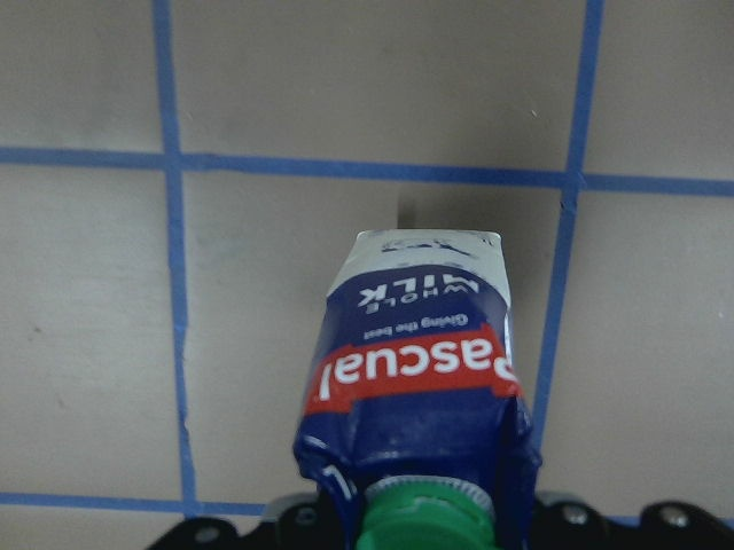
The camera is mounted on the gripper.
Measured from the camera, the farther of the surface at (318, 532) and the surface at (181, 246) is the surface at (181, 246).
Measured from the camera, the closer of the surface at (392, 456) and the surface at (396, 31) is the surface at (392, 456).
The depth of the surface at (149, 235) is 12.7 inches.
